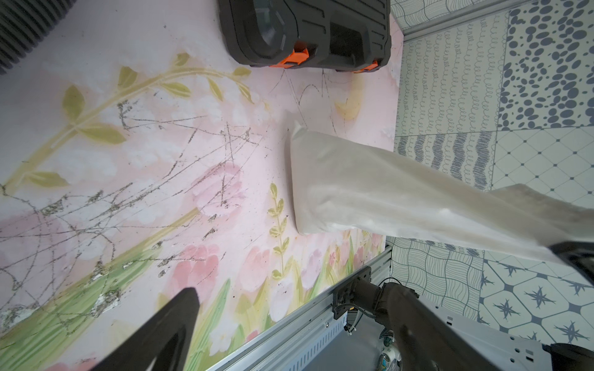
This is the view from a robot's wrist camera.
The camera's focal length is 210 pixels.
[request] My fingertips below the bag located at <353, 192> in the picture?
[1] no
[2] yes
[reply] [2] yes
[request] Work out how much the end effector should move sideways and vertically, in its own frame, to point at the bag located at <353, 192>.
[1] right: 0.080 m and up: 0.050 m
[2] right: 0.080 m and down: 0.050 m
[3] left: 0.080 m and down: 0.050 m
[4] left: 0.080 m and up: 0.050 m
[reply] [2] right: 0.080 m and down: 0.050 m
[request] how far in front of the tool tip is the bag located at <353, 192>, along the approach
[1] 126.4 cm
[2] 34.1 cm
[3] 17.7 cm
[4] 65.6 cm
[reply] [3] 17.7 cm
